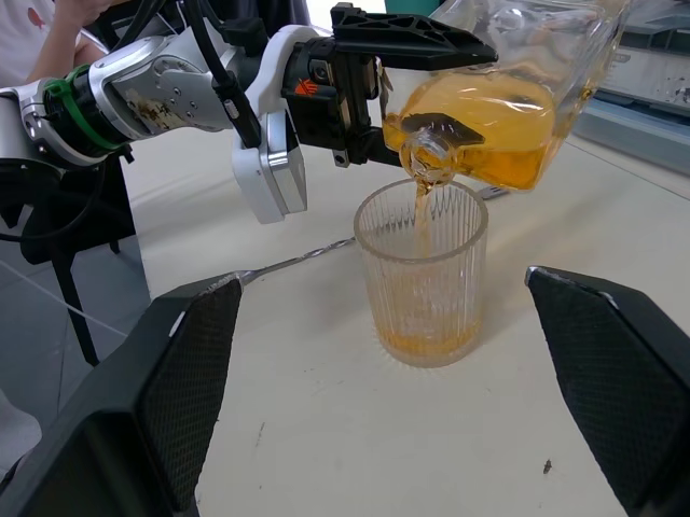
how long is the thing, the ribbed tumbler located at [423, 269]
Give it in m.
0.105 m
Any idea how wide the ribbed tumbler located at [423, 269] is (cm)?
6.3 cm
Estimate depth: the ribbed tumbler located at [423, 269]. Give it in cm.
19.8 cm
